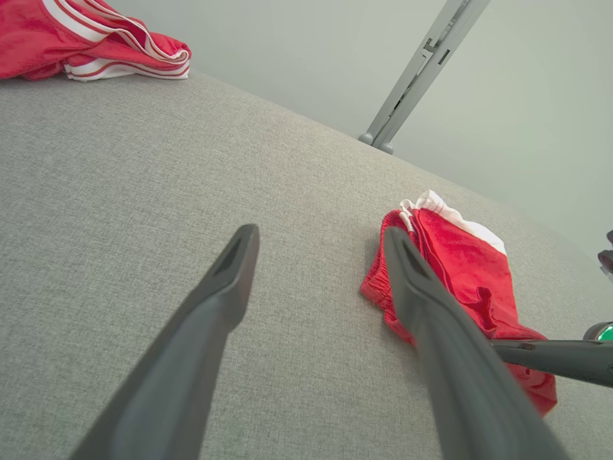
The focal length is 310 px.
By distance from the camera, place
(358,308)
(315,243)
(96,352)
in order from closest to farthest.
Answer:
(96,352) < (358,308) < (315,243)

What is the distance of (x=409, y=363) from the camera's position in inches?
9.91

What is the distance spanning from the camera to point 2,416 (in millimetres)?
149

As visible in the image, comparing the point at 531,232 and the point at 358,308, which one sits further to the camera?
the point at 531,232

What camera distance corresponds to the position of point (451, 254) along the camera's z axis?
28.6 cm

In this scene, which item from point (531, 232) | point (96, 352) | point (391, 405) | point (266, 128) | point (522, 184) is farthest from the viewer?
point (522, 184)

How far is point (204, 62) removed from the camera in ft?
2.454

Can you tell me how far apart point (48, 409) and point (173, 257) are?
0.351ft

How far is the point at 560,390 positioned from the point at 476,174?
0.711 meters

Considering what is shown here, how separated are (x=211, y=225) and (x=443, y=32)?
702 millimetres

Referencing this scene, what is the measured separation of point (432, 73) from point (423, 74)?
22 mm

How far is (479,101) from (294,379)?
811mm

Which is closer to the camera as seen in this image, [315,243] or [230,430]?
[230,430]

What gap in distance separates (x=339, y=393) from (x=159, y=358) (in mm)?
185

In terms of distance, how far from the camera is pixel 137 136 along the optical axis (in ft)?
0.933

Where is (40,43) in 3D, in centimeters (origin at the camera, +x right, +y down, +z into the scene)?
(-23.6, -16.5, 26.2)

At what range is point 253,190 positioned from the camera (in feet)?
0.979

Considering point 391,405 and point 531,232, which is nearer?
point 391,405

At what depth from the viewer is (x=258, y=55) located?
72.7 cm

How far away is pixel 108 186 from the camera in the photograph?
0.786ft

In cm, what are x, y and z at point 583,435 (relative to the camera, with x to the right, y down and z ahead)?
(26.6, 19.8, 28.5)

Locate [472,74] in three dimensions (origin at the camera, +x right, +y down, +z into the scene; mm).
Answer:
(392, -368, 711)

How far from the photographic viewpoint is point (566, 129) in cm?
76.7
